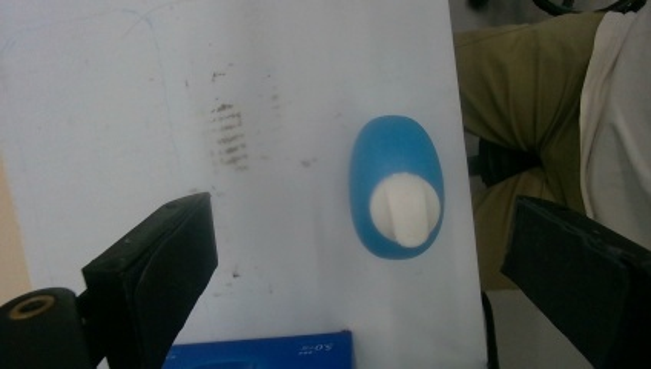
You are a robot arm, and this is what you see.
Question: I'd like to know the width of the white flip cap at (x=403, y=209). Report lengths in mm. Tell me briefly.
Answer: The white flip cap at (x=403, y=209): about 32 millimetres.

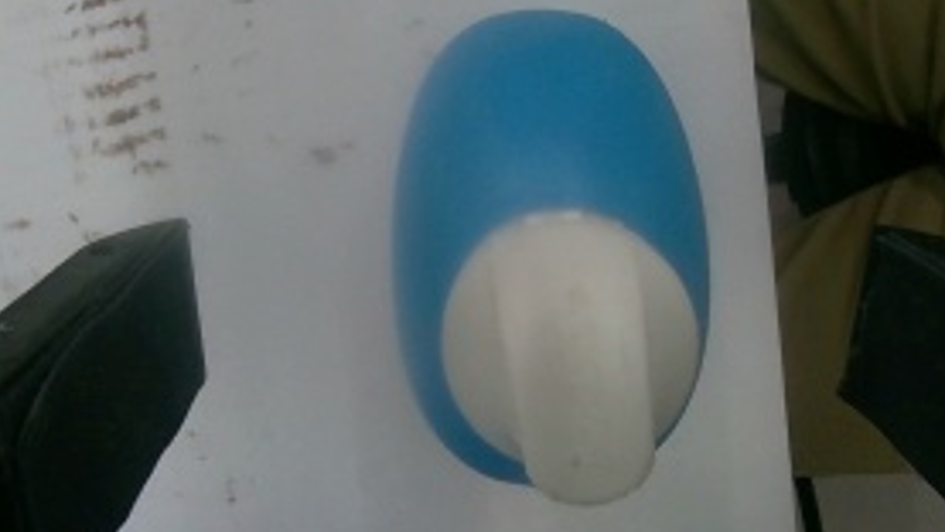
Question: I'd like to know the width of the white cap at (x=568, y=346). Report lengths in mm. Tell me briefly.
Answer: The white cap at (x=568, y=346): about 33 millimetres.

